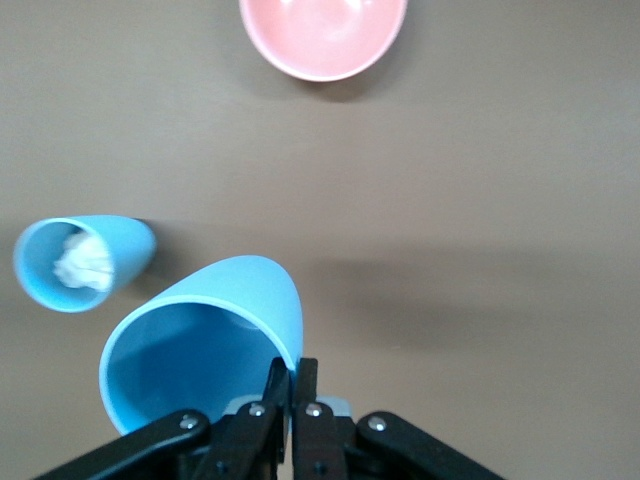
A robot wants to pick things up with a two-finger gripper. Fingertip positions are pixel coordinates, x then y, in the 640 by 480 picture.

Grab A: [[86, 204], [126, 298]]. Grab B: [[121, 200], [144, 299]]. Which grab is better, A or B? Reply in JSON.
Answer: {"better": "A", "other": "slips"}

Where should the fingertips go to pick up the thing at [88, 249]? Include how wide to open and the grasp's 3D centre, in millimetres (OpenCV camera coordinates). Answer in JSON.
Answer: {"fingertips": [[90, 206], [129, 291]], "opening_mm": 90, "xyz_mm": [-208, 8, 376]}

